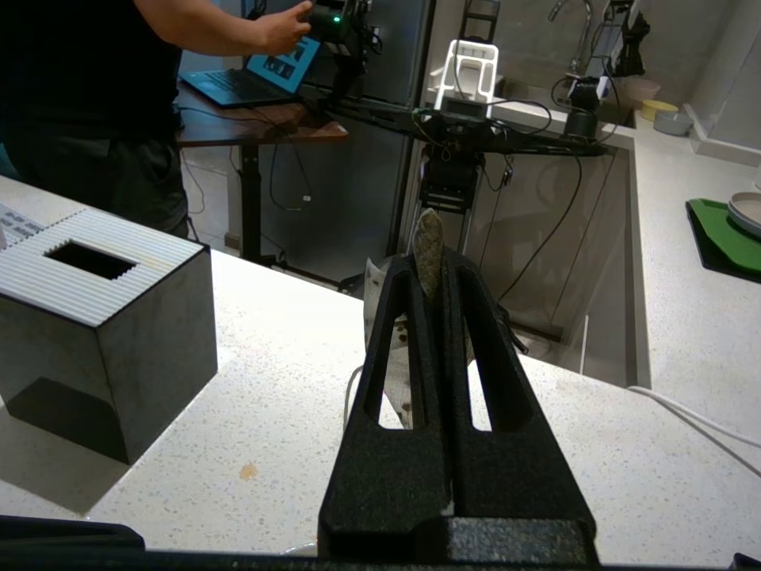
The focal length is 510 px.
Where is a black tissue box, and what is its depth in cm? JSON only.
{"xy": [88, 316], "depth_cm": 36.1}
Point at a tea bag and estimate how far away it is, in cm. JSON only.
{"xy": [426, 243], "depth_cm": 11.7}
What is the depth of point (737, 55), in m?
1.341
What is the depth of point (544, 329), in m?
1.768
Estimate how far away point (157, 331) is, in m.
0.418
